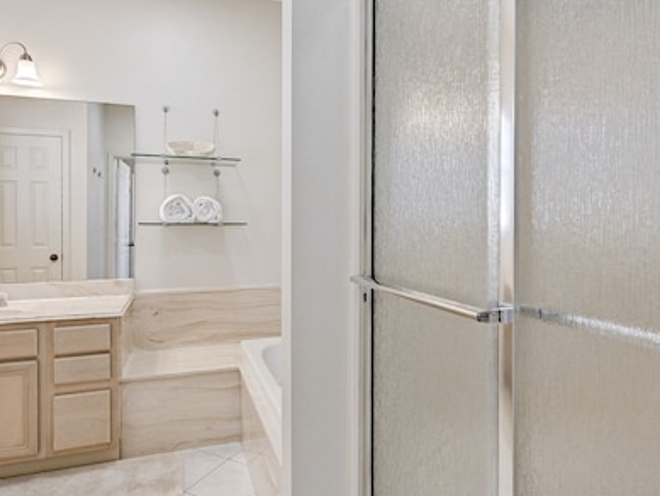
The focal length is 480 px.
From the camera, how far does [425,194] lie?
1.09 metres

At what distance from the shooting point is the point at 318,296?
1411mm

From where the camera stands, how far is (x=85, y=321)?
98.2 inches

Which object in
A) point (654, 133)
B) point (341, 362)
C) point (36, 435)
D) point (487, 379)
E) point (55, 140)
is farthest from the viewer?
point (55, 140)

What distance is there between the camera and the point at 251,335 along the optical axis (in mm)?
3241

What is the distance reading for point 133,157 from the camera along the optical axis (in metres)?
3.02

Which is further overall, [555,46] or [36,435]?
[36,435]

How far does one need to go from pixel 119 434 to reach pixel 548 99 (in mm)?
2663

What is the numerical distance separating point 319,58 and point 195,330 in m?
2.22

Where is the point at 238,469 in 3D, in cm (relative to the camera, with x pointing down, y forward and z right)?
(114, 253, -47)

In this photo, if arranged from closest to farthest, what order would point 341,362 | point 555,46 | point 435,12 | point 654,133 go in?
point 654,133 < point 555,46 < point 435,12 < point 341,362

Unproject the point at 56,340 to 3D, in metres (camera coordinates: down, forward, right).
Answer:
(0.45, 2.44, -1.34)

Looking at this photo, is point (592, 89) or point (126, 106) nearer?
point (592, 89)

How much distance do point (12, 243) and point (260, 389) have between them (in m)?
1.77

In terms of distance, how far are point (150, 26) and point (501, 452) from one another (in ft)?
10.2

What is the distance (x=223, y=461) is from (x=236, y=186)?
166 cm

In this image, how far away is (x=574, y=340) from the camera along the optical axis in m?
0.69

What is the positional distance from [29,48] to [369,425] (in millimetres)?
2851

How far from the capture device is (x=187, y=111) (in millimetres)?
3102

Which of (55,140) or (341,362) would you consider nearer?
(341,362)

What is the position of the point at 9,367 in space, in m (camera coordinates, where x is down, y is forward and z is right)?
(0.57, 2.36, -1.52)

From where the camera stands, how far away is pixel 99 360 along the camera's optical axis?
2.51 metres

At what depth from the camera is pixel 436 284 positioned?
41.2 inches
